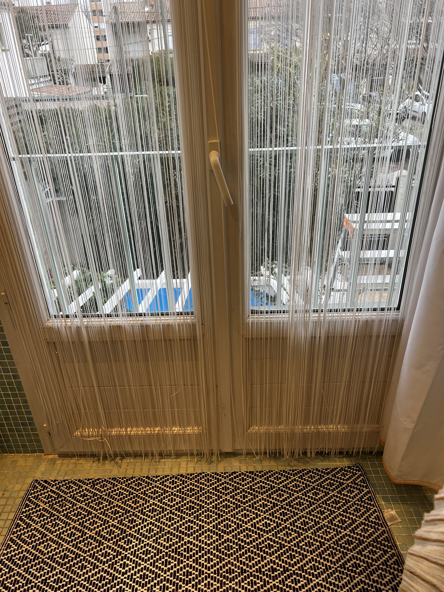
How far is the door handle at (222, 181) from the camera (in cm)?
109.4
